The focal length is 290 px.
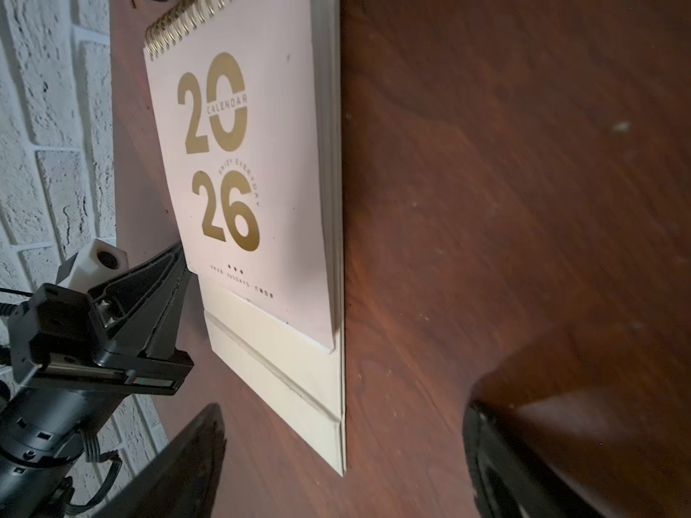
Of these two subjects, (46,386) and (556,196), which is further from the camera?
(46,386)

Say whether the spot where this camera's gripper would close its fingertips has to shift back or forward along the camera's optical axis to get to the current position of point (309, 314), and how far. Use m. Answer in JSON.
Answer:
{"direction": "forward", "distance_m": 0.032}

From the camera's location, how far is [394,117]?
9.0cm

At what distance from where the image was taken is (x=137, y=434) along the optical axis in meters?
0.620

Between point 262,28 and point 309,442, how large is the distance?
191 mm

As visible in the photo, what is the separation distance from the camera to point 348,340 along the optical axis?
130 mm

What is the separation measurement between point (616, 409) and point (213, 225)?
0.573ft

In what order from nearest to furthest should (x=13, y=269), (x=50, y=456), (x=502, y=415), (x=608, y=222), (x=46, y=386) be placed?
(x=608, y=222) < (x=502, y=415) < (x=46, y=386) < (x=50, y=456) < (x=13, y=269)

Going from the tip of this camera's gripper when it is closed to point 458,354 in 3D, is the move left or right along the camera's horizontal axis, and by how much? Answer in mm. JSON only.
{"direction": "right", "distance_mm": 35}

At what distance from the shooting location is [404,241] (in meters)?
0.098

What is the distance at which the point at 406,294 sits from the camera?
0.103m

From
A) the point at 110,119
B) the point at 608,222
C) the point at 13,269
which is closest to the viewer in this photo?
the point at 608,222

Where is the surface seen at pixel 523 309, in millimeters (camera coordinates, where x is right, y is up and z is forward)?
(48, -13, 78)

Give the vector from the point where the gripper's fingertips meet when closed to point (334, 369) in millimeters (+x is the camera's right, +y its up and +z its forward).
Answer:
(-7, 0, 45)

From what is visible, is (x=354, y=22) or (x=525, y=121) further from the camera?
(x=354, y=22)

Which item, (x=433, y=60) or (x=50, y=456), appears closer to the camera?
(x=433, y=60)

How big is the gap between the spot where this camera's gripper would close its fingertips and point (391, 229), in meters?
0.061

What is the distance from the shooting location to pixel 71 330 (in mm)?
194

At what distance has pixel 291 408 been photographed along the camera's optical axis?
0.589 feet

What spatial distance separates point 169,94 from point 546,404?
206mm

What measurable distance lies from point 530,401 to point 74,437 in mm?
271

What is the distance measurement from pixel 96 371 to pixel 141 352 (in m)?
0.026

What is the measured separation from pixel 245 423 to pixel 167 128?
0.212 meters

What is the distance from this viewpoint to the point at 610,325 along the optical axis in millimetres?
66

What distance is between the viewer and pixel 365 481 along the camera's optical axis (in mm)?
147

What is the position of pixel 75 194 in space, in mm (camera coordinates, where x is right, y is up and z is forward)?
(-370, 83, 400)

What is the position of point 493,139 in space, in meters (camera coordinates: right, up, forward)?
(0.038, 0.028, 0.073)
